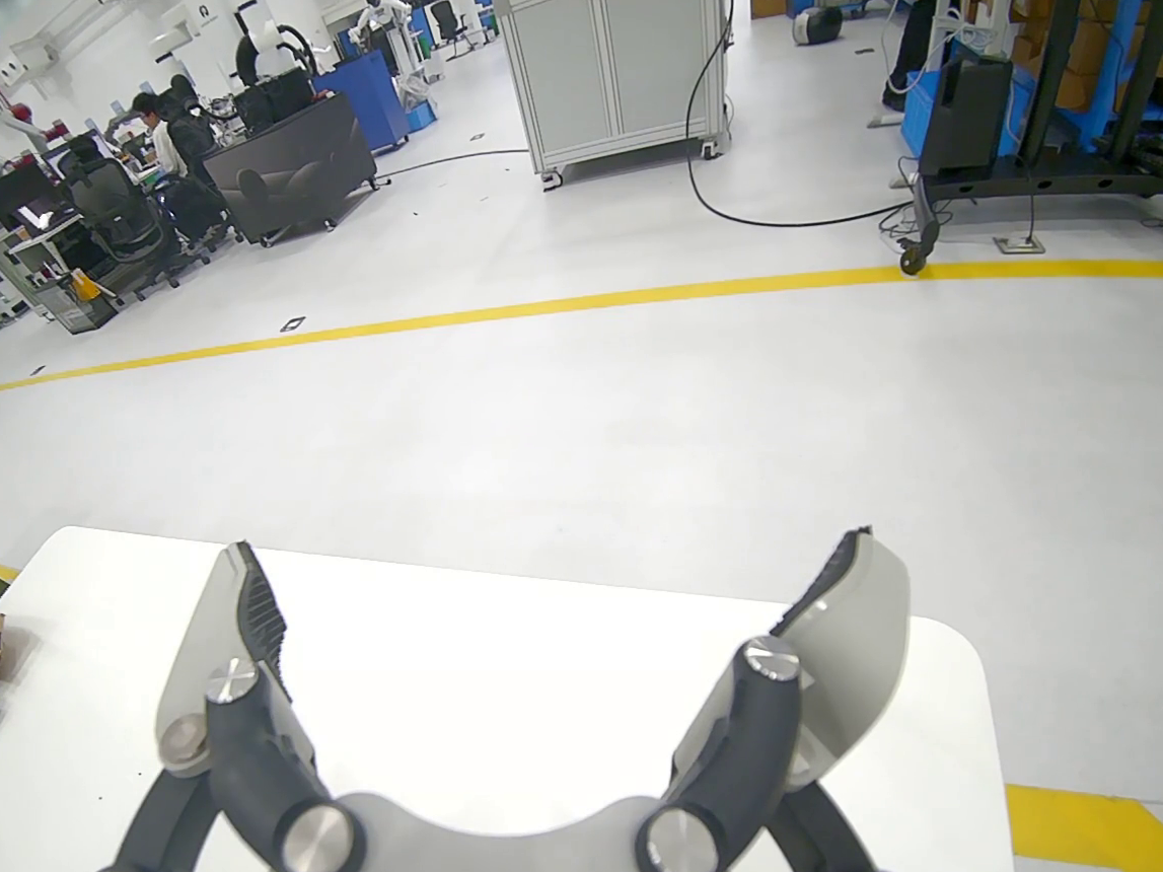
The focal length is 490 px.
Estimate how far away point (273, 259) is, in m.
3.117
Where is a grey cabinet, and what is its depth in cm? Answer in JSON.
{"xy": [612, 73], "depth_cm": 208.0}
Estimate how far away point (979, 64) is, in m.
1.149
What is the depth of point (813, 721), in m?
0.077
